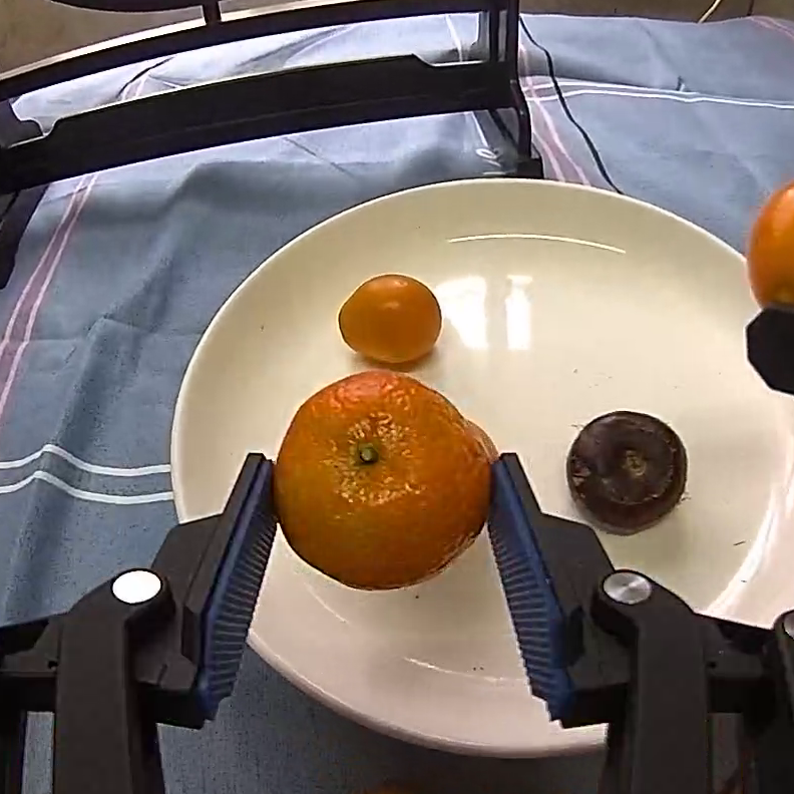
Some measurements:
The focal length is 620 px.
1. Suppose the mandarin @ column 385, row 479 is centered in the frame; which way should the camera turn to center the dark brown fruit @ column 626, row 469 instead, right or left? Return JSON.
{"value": "right"}
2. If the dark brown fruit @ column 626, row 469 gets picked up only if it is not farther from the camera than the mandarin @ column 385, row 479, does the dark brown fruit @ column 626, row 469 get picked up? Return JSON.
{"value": "no"}
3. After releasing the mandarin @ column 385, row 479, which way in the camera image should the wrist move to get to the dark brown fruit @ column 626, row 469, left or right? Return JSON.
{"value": "right"}
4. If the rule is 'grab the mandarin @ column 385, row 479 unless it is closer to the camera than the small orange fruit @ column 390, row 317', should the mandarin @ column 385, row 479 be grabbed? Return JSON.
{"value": "no"}
